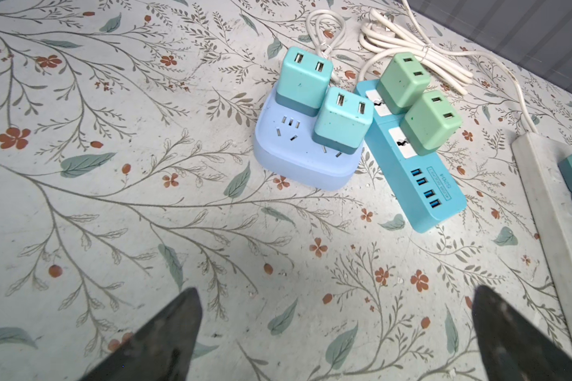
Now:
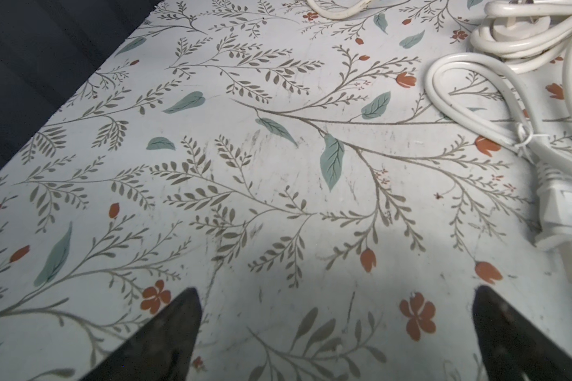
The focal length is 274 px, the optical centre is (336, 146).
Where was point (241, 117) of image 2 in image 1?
[231, 9]
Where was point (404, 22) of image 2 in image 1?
[342, 8]
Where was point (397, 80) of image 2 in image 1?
[324, 32]
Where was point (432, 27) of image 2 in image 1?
[356, 17]
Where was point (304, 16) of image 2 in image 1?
out of view
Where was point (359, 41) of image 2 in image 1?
[313, 4]
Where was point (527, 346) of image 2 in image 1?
on the gripper
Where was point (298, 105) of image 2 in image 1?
[266, 18]
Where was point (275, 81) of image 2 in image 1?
[256, 1]
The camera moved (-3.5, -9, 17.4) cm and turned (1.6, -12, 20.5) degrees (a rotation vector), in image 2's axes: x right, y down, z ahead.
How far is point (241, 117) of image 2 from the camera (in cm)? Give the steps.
In image 1: (231, 9)
Lens distortion: small, but non-square pixels can throw off triangulation
Depth by eye ~ 20.5 cm
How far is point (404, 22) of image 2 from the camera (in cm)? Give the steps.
In image 1: (342, 8)
Lens distortion: small, but non-square pixels can throw off triangulation
Depth by eye ~ 25.9 cm
